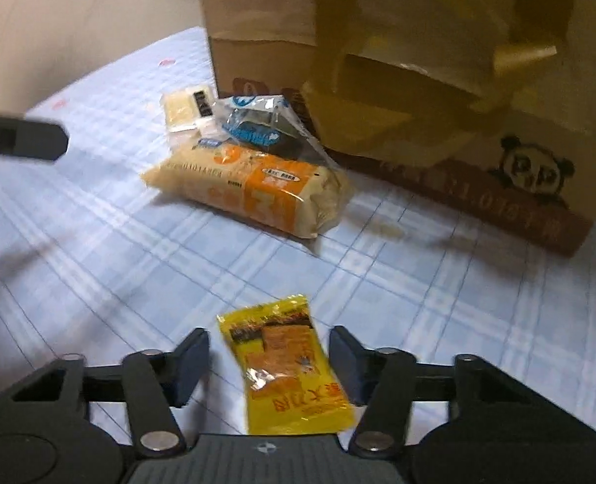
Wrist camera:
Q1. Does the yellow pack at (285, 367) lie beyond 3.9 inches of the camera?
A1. Yes.

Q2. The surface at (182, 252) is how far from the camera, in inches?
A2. 8.3

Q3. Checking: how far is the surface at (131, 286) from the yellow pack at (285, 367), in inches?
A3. 4.4

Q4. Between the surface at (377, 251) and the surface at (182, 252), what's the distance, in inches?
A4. 4.5

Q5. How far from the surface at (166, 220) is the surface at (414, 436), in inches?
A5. 7.6

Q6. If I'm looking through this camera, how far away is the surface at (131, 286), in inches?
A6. 7.7

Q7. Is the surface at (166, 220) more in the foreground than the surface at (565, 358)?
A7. No.

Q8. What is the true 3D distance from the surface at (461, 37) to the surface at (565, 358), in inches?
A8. 6.9

